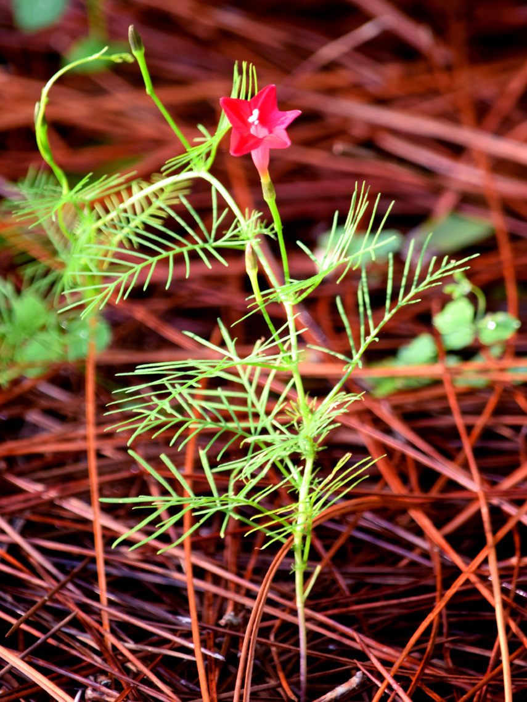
Compute the real length of the green vine stem at (149, 85). Tell me briefly. Estimated 1.3 inches.
How far is the red star-shaped flower from where the picture was taken? Tell me briefly. Maybe 8.3 inches.
Is the green vine stem at (149, 85) or is the brown pine straw at (487, 530) the farther one from the camera? Tell me briefly. The brown pine straw, it's more distant.
Any idea how wide the red star-shaped flower is? Tell me briefly. It measures about 0.8 inches.
